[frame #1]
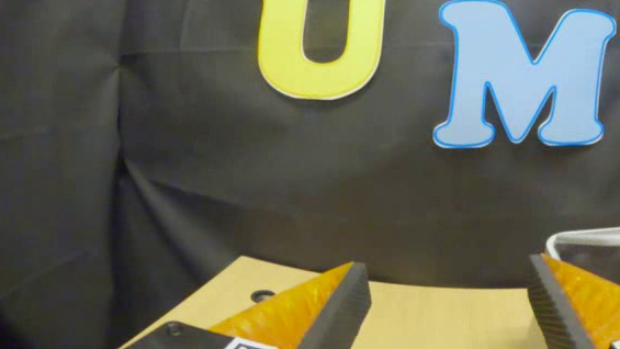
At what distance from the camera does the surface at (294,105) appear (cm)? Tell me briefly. 80.0 cm.
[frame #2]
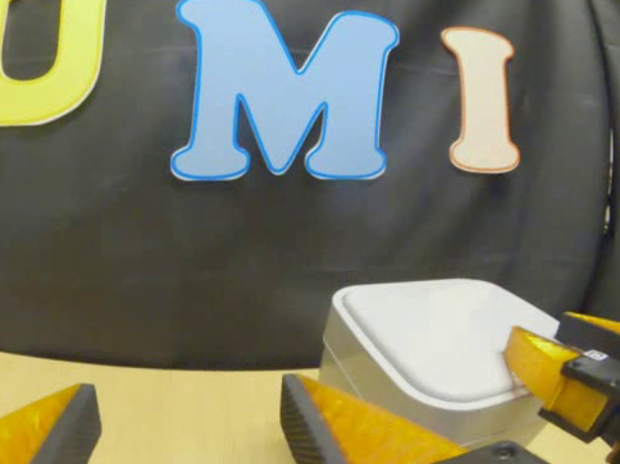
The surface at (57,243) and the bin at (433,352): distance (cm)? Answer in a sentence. That's roughly 59.3 cm.
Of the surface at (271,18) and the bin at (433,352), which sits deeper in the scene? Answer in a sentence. The more distant is the surface at (271,18).
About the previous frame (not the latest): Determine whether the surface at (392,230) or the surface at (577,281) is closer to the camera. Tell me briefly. The surface at (577,281), by the look of it.
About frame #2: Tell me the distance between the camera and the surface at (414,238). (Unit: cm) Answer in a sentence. It's 78.4 cm away.
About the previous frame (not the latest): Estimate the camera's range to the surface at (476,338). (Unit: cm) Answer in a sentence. I'd say 57.8 cm.
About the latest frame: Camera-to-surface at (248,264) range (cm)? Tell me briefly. Estimated at 69.7 cm.
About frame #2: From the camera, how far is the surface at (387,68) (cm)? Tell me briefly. Close to 70.6 cm.
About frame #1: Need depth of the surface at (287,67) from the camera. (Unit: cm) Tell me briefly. Somewhere near 78.3 cm.
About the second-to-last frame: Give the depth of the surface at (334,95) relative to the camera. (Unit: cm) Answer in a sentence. The surface at (334,95) sits about 75.6 cm away.
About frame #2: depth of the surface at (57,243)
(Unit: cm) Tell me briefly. About 58.6 cm.
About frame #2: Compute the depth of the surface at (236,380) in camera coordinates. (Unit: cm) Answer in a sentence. I'd say 71.8 cm.
